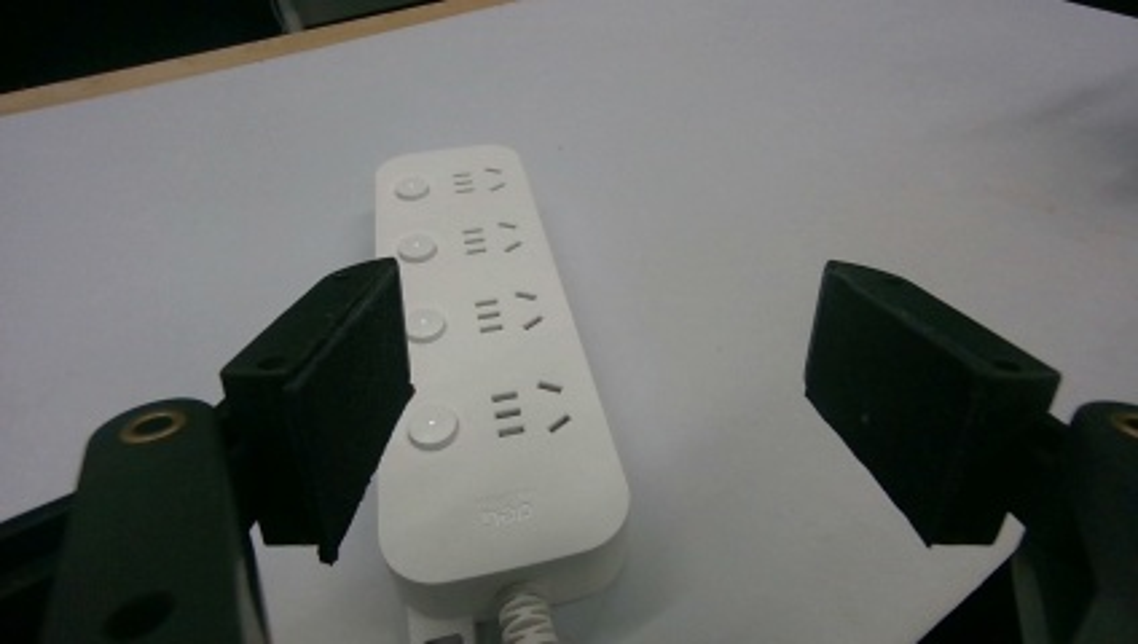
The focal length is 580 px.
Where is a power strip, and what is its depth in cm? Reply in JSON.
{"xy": [500, 478], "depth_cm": 16.2}
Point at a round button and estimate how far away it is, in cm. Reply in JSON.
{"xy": [433, 422], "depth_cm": 17.2}
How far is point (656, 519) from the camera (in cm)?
18.5
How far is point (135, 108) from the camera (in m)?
0.39
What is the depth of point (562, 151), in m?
0.34
